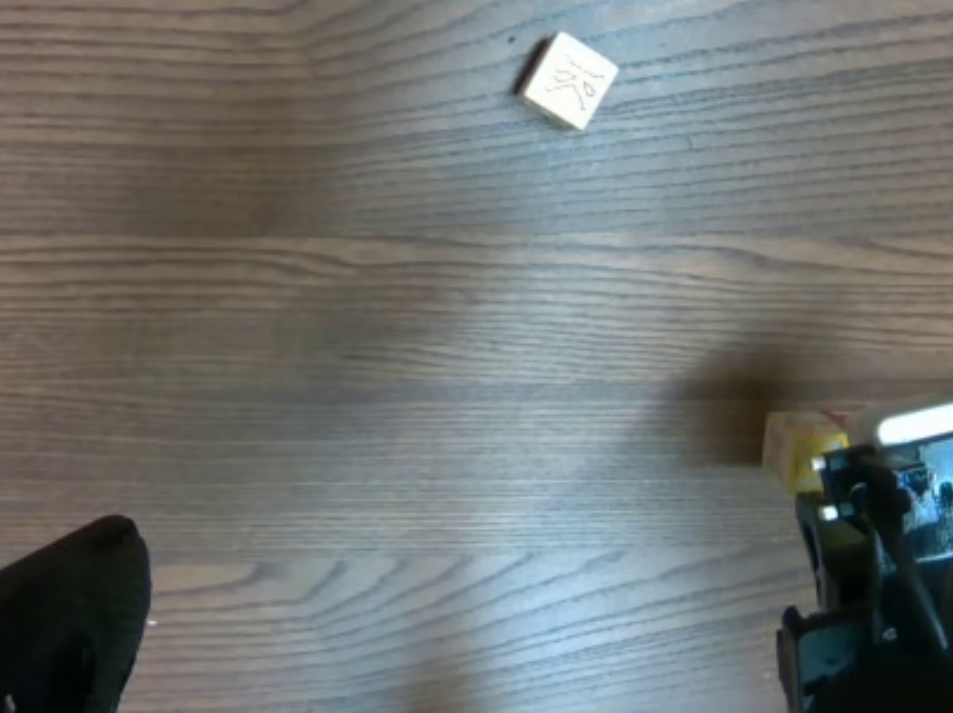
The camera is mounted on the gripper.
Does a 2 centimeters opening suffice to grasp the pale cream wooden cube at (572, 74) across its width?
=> No.
